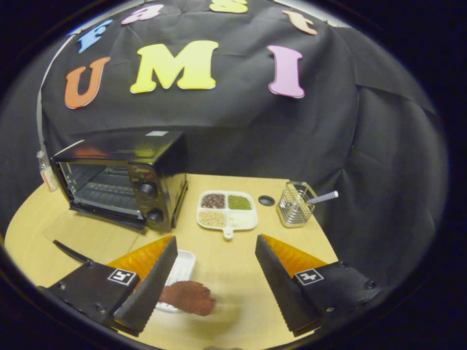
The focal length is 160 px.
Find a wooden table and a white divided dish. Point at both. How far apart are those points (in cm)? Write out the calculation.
Wooden table: pixel (234, 272), depth ≈ 24.7 cm
White divided dish: pixel (226, 210), depth ≈ 40.6 cm
Difference across the image ≈ 11.3 cm
Depth difference = 40.6 - 24.7 = 15.9 cm
Distance = √(difference across the image² + depth difference²) = √(11.3² + 15.9²) = 19.5 cm
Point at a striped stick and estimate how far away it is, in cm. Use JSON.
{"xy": [323, 197], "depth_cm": 32.0}
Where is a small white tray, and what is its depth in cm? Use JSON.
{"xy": [183, 267], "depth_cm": 24.4}
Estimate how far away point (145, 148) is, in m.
0.29
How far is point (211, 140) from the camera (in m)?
0.63
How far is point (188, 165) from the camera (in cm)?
67.8
